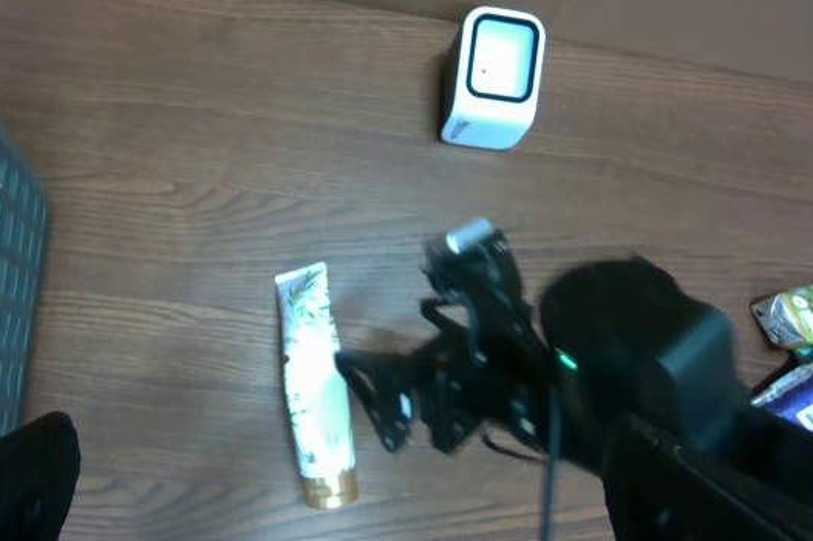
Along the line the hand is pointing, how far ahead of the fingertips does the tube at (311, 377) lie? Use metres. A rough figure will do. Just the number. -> 0.28
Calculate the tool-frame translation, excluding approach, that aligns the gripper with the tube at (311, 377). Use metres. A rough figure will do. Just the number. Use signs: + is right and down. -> [-0.02, 0.21]
